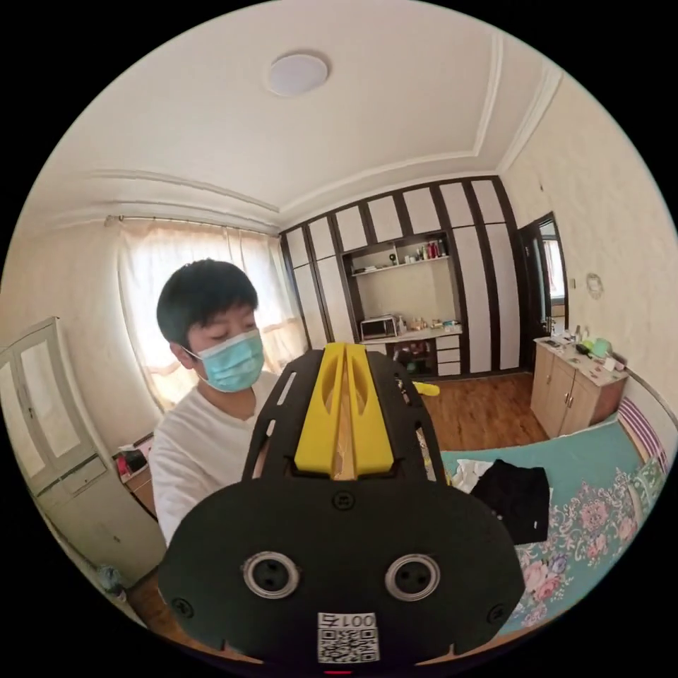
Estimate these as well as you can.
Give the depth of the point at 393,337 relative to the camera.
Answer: 364.3 centimetres
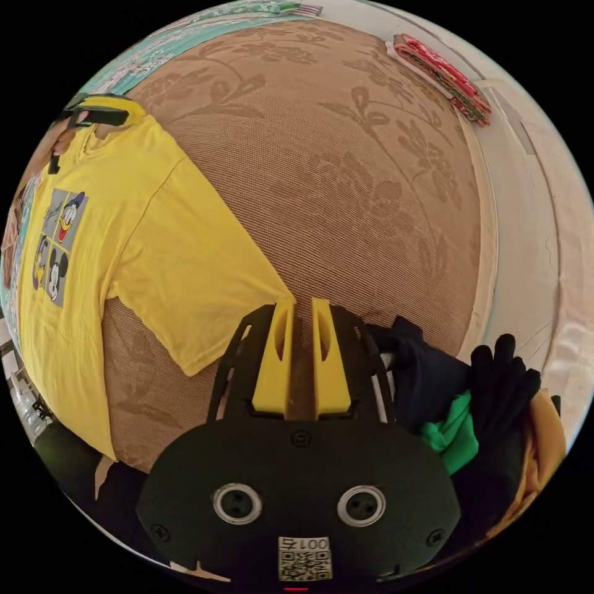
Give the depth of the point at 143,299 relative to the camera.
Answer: 16.4 centimetres
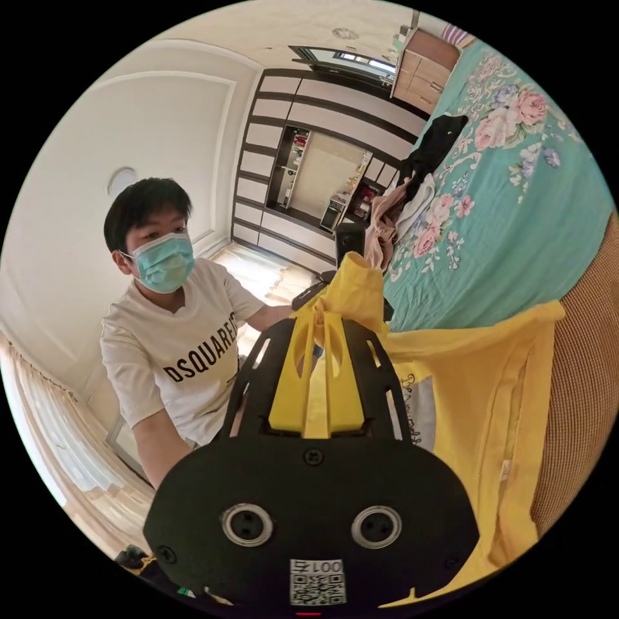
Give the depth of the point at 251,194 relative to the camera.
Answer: 378.3 centimetres
